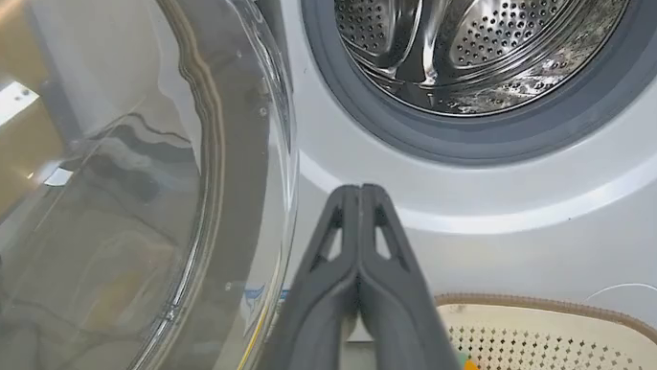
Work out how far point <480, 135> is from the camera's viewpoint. About 483 millimetres
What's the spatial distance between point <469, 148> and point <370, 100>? About 118 millimetres
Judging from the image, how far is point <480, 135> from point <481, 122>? About 18 millimetres
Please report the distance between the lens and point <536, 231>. About 513 millimetres
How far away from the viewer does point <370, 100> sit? About 462 millimetres
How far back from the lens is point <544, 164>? About 481 millimetres
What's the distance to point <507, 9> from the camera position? About 724 millimetres
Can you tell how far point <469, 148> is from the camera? About 483 millimetres
